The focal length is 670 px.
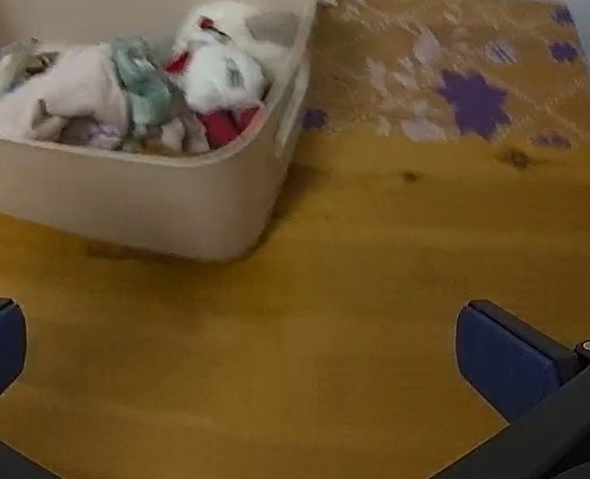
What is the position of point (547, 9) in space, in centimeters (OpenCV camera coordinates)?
(24.8, -21.4, 59.1)

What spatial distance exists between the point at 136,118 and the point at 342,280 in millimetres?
168

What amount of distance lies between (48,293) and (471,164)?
0.316 meters

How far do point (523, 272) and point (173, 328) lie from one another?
0.230 m

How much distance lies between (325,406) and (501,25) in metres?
0.390

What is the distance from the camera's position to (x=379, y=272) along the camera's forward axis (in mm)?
438

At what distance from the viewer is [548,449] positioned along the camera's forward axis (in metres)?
0.070

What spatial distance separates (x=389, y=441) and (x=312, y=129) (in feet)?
0.824

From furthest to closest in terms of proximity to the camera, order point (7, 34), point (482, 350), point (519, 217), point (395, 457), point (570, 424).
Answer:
point (7, 34), point (519, 217), point (395, 457), point (482, 350), point (570, 424)

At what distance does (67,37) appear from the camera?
1.754 feet

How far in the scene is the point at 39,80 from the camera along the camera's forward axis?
1.281ft

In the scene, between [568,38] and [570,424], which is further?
[568,38]

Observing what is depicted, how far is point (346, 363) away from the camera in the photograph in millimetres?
402

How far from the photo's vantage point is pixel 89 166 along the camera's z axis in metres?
0.347

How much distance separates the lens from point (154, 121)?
1.376ft

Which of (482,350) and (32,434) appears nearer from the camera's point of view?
(482,350)

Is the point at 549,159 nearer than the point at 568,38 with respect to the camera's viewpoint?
Yes

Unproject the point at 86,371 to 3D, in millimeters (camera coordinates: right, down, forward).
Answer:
(-130, 86, 406)

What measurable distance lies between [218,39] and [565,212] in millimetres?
276

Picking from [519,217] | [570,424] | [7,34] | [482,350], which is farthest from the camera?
[7,34]

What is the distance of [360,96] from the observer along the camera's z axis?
0.535 m

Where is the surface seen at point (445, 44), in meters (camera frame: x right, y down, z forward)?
(0.135, -0.169, 0.567)

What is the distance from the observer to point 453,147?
0.497 metres
